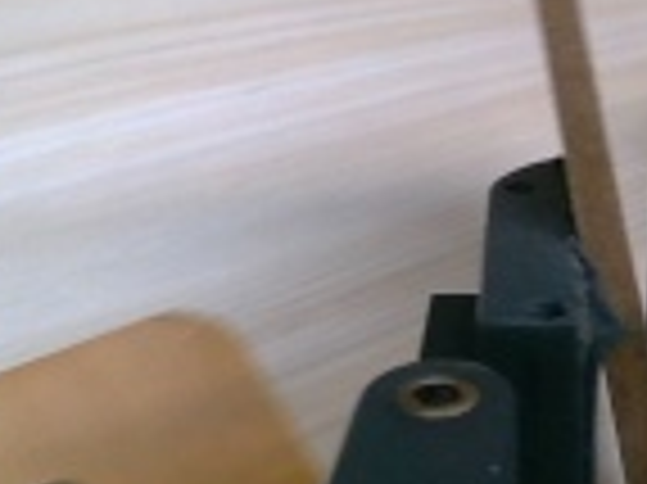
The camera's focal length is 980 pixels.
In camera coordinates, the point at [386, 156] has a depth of 243 millimeters.
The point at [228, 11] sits 253 millimeters from the camera.
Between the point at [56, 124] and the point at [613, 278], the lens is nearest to the point at [613, 278].
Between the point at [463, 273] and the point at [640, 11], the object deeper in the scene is the point at [640, 11].
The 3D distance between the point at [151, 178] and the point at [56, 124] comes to 22 millimeters.
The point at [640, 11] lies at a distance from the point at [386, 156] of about 141 millimeters.
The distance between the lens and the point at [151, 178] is 216 millimeters.
